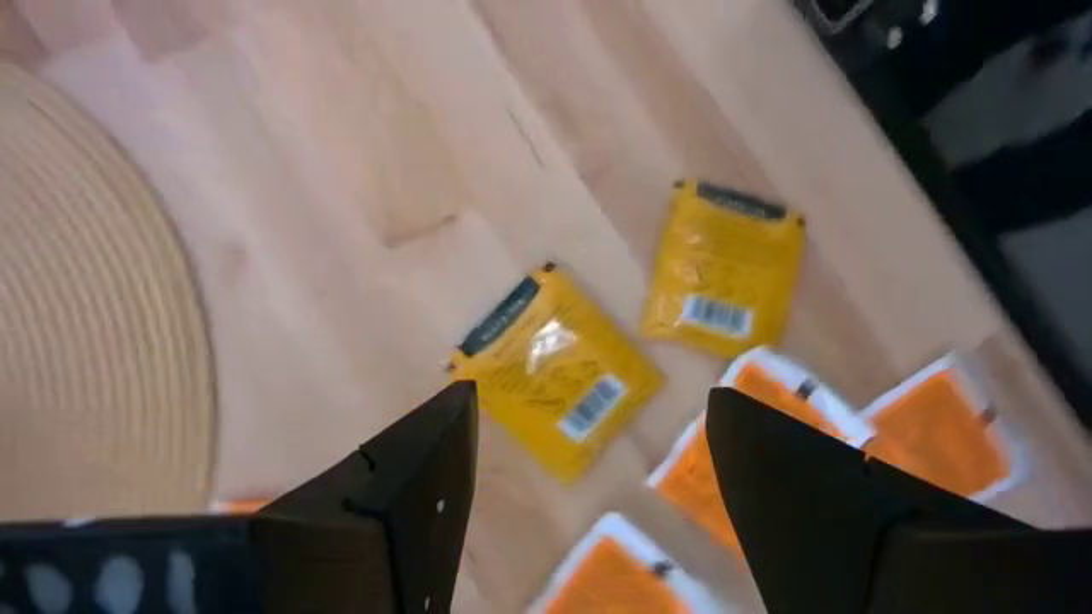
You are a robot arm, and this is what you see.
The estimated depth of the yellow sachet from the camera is 23.5 cm.
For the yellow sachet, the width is 7.4 cm.
